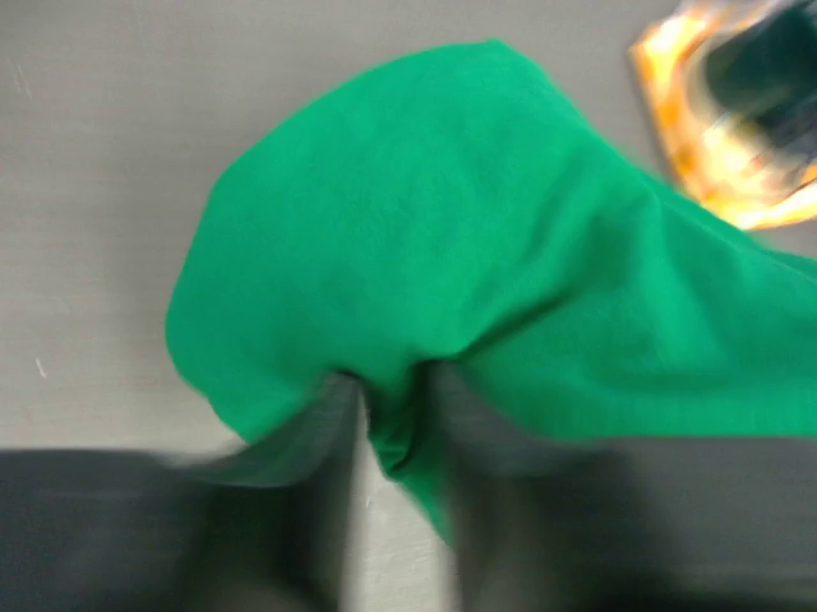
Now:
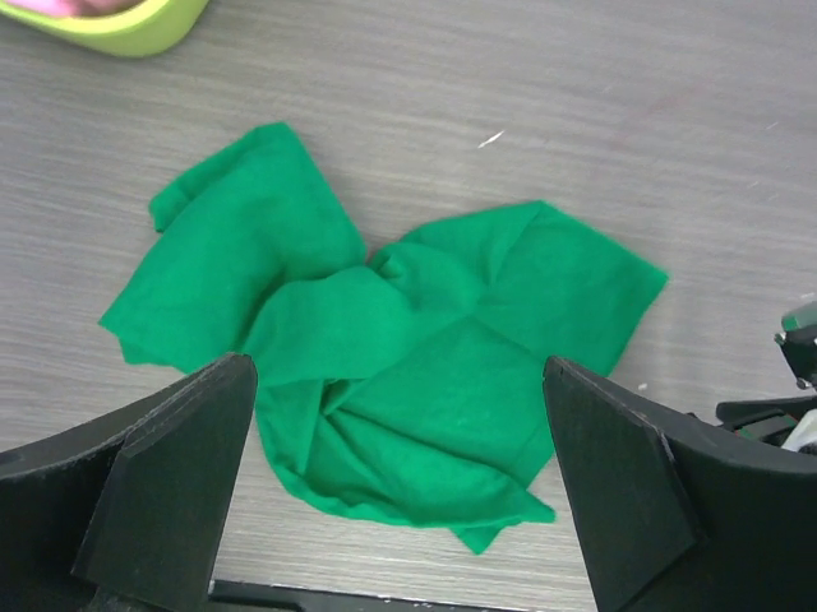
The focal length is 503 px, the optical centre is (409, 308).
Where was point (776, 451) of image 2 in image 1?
on the gripper
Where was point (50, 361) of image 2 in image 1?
out of view
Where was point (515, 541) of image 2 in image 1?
out of view
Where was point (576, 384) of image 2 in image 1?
on the gripper
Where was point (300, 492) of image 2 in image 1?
out of view
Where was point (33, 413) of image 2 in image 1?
out of view
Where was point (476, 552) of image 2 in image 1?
out of view
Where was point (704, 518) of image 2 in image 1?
on the gripper
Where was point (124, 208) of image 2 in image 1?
out of view
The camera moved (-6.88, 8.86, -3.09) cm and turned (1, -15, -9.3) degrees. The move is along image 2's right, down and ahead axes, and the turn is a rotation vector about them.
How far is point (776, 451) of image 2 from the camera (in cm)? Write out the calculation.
Same point in image 1: it moves with the camera, so can't triangulate
Estimated depth ~ 7.8 cm
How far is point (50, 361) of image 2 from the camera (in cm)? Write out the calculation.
Same point in image 1: out of view, so can't triangulate
Estimated depth ~ 36.7 cm
